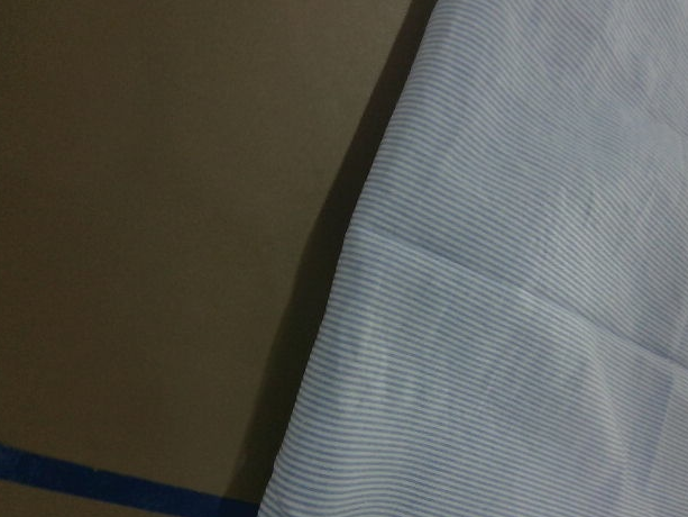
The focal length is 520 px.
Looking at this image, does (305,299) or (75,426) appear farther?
(305,299)

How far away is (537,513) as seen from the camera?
229 millimetres

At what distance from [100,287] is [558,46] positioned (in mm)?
211

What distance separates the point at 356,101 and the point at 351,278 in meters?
0.073

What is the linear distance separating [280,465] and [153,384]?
5.2 centimetres

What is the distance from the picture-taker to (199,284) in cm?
18.6

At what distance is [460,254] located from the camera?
206mm

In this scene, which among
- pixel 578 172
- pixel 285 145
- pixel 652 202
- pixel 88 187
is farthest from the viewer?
pixel 652 202

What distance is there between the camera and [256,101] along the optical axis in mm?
192

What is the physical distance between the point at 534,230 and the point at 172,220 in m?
0.145

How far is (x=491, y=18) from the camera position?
0.210 metres

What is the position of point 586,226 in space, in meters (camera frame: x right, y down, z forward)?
(0.110, -0.014, 0.236)

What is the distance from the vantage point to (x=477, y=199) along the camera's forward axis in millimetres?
207

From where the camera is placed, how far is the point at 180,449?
0.185 meters

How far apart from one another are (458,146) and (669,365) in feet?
0.574

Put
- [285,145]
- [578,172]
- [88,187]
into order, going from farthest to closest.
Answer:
[578,172] > [285,145] > [88,187]

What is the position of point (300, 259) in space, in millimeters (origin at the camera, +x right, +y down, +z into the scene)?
(-17, 0, 203)

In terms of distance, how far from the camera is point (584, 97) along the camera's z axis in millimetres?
243

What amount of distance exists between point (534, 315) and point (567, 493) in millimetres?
89

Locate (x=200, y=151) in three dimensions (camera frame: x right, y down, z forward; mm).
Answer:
(-50, -38, 184)

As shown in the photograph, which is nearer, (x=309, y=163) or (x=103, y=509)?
(x=103, y=509)

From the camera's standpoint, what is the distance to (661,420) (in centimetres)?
26.9
